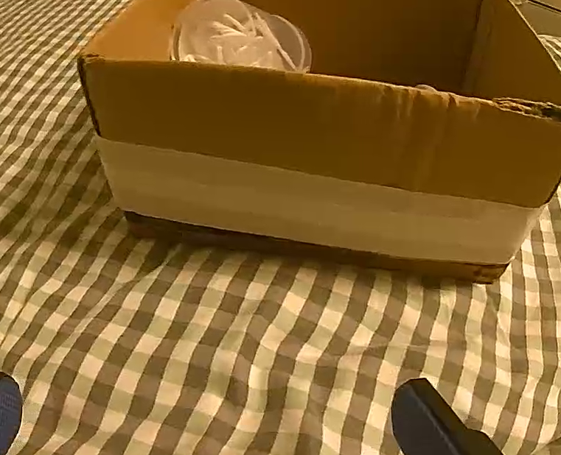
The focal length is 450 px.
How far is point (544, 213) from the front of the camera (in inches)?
10.43

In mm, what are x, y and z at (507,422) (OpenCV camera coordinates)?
(106, 85, 175)

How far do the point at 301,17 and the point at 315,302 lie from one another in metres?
0.21

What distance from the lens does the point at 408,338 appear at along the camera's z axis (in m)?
0.20

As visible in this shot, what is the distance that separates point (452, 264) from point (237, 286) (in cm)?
10.6

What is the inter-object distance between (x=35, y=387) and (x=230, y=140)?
0.14 metres

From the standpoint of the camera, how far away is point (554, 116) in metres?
0.15

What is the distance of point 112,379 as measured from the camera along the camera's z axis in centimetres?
17.4

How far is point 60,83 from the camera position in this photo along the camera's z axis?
13.50 inches

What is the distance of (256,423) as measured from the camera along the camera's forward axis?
6.57 inches

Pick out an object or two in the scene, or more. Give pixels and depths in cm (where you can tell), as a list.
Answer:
- clear round plastic container (239,37)
- grey-and-white checked cover (209,380): 17.7 cm

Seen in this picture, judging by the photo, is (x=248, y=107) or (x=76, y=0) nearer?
(x=248, y=107)

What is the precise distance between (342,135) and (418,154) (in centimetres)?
3.1

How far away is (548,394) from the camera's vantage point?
184 millimetres

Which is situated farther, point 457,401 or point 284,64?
point 284,64

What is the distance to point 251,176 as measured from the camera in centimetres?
18.9

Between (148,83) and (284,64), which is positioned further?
(284,64)

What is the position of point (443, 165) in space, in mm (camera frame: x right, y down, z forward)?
(65, -25, 171)
